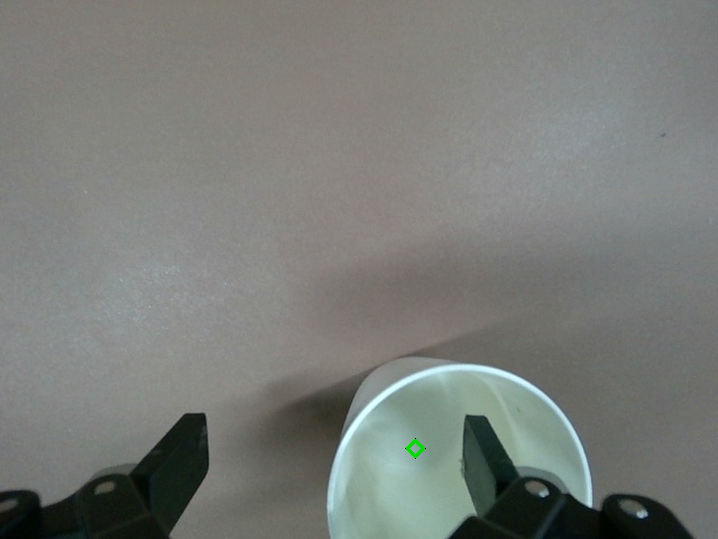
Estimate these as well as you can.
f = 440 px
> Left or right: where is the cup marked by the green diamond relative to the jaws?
Right
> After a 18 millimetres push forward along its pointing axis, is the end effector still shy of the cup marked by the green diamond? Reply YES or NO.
YES
